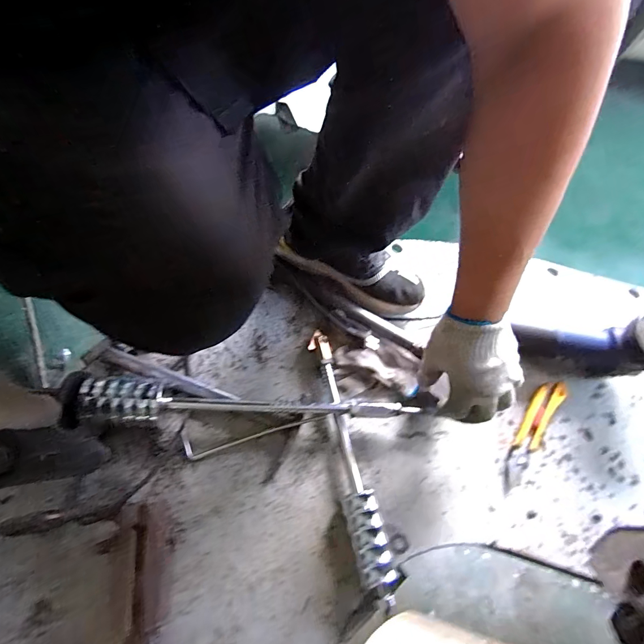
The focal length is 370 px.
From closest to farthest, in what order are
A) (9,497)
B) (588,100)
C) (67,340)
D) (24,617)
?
(588,100)
(24,617)
(9,497)
(67,340)

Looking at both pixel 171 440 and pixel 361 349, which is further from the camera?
pixel 361 349

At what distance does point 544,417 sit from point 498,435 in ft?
0.23

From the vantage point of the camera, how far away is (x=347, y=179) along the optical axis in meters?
0.43

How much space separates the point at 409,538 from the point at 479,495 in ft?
0.39

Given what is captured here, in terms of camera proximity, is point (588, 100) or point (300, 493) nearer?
point (588, 100)

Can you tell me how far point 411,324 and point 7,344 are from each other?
1033 mm

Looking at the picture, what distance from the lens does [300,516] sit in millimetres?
485

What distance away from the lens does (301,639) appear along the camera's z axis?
0.43 m

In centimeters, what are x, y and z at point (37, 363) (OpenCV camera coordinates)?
(-80.5, 11.7, 100.8)

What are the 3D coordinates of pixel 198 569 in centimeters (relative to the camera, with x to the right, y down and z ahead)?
(-15.3, 30.4, 44.7)

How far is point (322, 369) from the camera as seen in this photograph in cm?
56.6

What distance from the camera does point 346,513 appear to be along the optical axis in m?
0.47

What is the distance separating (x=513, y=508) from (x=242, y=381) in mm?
418

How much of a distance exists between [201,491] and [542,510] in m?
0.46

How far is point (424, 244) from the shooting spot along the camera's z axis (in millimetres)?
722

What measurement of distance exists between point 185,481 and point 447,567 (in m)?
0.80

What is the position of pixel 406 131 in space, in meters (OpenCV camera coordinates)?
(0.085, -0.195, 0.383)

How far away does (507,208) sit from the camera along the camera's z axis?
0.33m

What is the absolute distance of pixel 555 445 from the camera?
1.847 feet

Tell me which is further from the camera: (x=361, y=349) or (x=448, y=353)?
(x=361, y=349)

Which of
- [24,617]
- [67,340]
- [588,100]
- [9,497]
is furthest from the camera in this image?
[67,340]

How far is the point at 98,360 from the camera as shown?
527 mm
